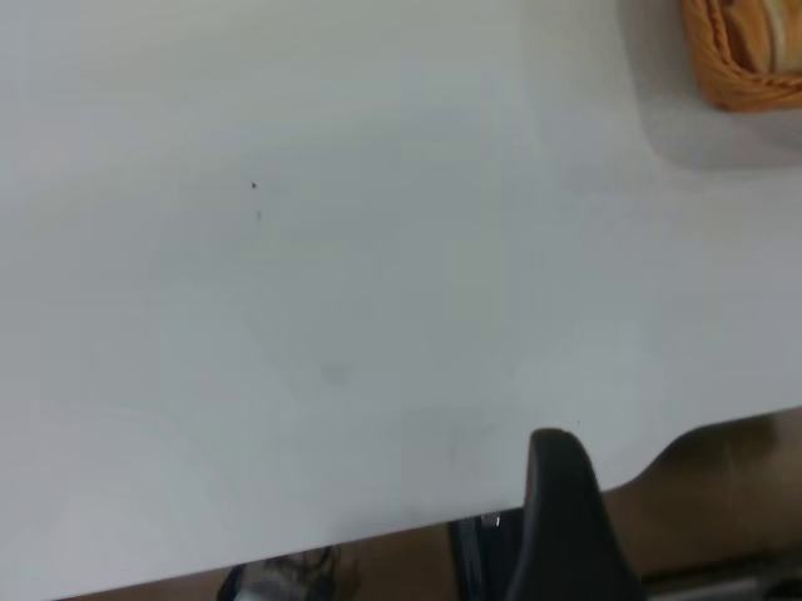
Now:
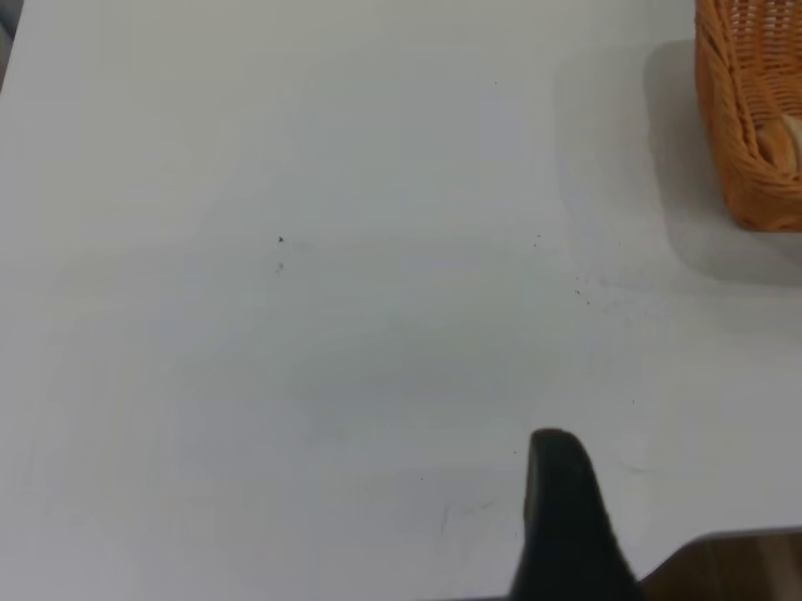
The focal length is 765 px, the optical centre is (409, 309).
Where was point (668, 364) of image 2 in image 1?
[651, 269]
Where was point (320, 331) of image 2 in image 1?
[309, 279]
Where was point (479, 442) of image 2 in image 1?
[477, 371]
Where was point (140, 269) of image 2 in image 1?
[119, 237]
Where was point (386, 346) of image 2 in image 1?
[376, 286]
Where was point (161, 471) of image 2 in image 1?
[184, 437]
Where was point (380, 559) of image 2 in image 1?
[399, 490]
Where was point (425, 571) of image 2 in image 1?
[442, 496]
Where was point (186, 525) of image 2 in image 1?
[218, 483]
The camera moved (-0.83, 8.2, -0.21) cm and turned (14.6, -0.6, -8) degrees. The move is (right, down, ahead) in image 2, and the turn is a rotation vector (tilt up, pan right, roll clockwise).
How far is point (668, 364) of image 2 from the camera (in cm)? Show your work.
Match in image 1: (651, 269)
Lens distortion: small
Without the rotation = (651, 269) rotated by (-14.6, 0.6, 8) degrees = (656, 502)
Parallax in y = 502 − 364 = 138 px
Pixels from centre = 502 − 309 = 193 px
Depth = (focal length × move down − pixels from centre × move ahead) ÷ parallax = (765 × 8.2 − 193 × (-0.21)) ÷ 138 = (6273 − (-40.53)) ÷ 138 = 6313.53 ÷ 138 = 45.8 cm
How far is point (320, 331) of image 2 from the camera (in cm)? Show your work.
Match in image 1: (309, 279)
Lens distortion: small
Without the rotation = (309, 279) rotated by (-14.6, 0.6, 8) degrees = (307, 462)
Parallax in y = 462 − 331 = 131 px
Pixels from centre = 462 − 309 = 153 px
Depth = (focal length × move down − pixels from centre × move ahead) ÷ parallax = (765 × 8.2 − 153 × (-0.21)) ÷ 131 = (6273 − (-32.13)) ÷ 131 = 6305.13 ÷ 131 = 48.1 cm
